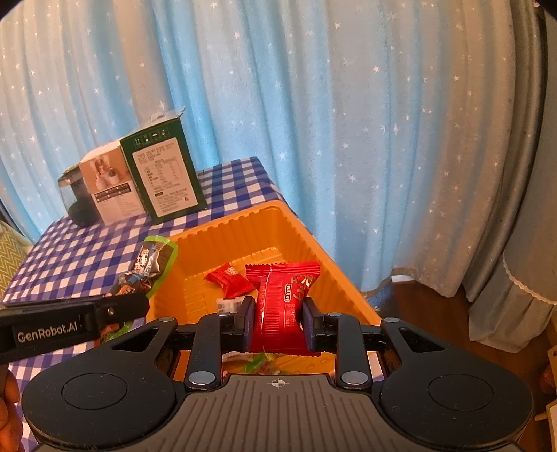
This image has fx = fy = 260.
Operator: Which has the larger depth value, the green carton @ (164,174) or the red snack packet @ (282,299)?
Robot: the green carton
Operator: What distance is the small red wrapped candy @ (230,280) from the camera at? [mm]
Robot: 334 millimeters
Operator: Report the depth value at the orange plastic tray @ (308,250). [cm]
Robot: 30.5 centimeters
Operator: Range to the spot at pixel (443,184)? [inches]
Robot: 33.2 inches
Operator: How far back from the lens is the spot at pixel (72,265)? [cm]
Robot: 45.5 centimeters
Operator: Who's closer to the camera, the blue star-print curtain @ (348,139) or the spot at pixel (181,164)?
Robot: the spot at pixel (181,164)
